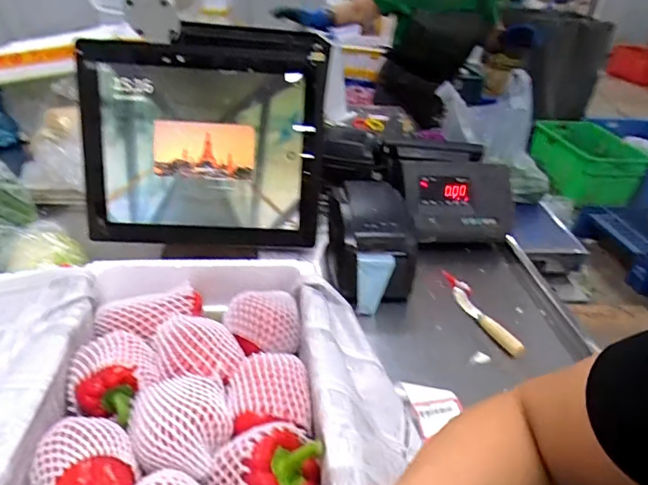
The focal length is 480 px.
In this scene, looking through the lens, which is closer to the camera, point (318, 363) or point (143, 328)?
point (318, 363)

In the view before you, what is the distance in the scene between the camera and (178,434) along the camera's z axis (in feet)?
1.357

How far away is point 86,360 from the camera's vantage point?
1.618 ft

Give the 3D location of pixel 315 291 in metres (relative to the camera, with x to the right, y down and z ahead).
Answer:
(-0.010, 0.060, 0.597)

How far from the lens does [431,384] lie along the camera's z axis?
2.372ft

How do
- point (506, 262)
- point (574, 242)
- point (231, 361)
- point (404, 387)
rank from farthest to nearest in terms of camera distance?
point (574, 242) → point (506, 262) → point (404, 387) → point (231, 361)

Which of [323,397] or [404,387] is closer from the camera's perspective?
[323,397]

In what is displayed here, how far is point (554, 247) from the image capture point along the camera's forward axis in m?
1.509

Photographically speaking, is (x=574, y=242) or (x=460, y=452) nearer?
(x=460, y=452)

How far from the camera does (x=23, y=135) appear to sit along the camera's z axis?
1350 millimetres

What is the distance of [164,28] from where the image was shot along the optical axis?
1.005m

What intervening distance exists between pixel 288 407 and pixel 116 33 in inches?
49.66

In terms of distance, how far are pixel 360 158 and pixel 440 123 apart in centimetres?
81.5

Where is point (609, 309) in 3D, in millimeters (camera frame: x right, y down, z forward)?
(720, 170, 1221)

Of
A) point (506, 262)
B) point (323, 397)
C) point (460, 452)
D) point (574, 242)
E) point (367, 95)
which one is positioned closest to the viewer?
point (460, 452)

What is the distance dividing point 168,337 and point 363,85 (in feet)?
8.063

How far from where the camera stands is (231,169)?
0.872 m

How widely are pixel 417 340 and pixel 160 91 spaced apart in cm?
60.5

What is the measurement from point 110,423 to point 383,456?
0.834 feet

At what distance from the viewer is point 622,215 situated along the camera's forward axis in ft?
8.109

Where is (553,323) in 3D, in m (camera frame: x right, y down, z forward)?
(0.416, 0.148, 0.877)

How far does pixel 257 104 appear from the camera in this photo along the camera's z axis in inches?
32.19

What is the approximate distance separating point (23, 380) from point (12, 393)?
17 millimetres
